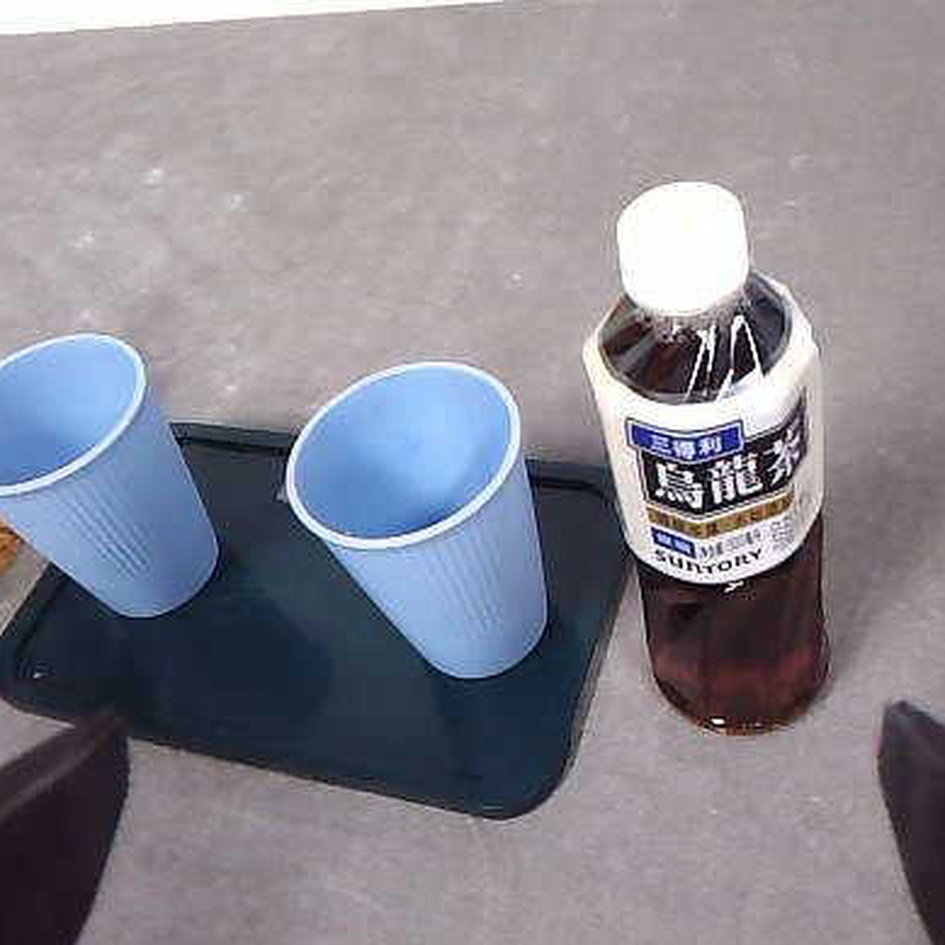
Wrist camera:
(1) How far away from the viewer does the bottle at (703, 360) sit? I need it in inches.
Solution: 10.8
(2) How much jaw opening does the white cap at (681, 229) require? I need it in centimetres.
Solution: 3.0
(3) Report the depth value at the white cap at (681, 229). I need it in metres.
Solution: 0.264
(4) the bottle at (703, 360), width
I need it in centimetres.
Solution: 5.7
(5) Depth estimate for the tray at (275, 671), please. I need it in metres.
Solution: 0.452
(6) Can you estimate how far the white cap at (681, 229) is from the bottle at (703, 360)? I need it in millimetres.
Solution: 33
